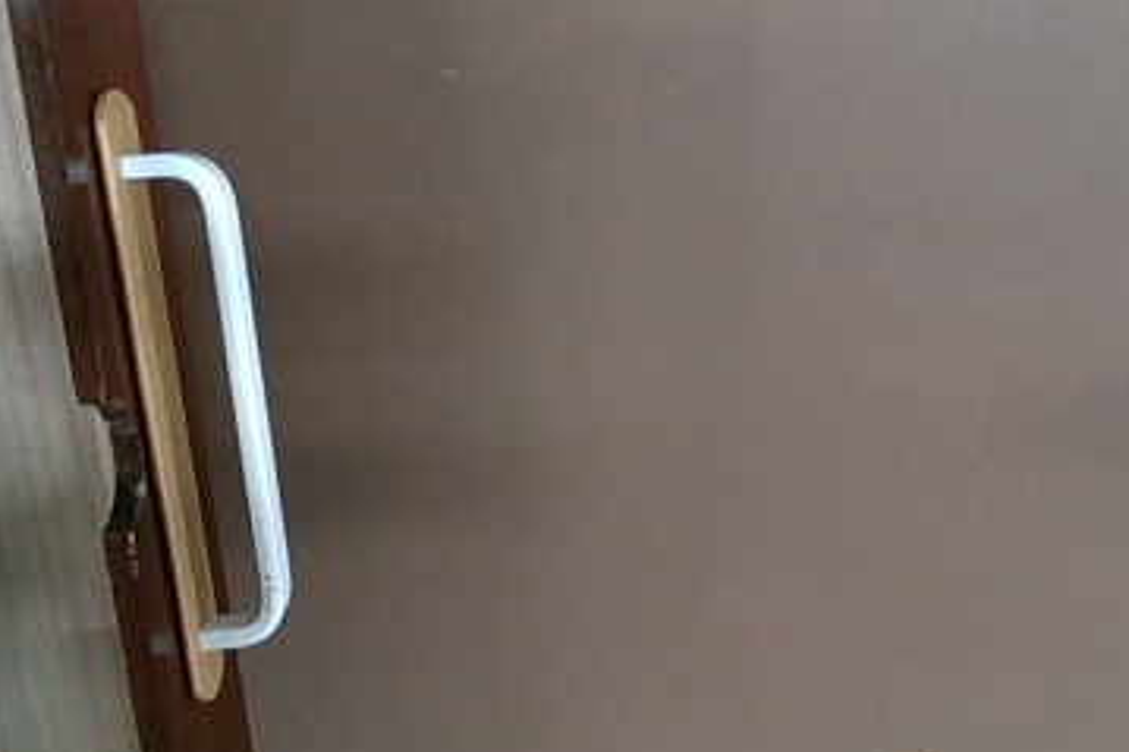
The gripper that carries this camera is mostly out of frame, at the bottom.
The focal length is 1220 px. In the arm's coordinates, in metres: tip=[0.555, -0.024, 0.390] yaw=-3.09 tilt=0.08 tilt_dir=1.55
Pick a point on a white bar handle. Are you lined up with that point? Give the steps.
White bar handle: pixel (224, 634)
Spot straight below the gripper: (572, 242)
Error right in the picture ≈ -0.118 m
Error up in the picture ≈ -0.111 m
Picture right, in the arm's axes = (cos(yaw), sin(yaw)) = (cos(-3.09), sin(-3.09)) = (-0.999, -0.052)
Picture up, in the arm's axes = (-sin(yaw), cos(yaw)) = (0.052, -0.999)
Move = error right × picture right + error up × picture up = -0.118 × (-0.999, -0.052) + (-0.111) × (0.052, -0.999) = (0.112, 0.117) m
Target = tip + move = (0.555, -0.024) + (0.112, 0.117) = (0.667, 0.093) m
Length of the move = √(0.112² + 0.117²) = 0.162 m
Lined up (within 0.02 m)? 0.162 ≥ 0.02, so no
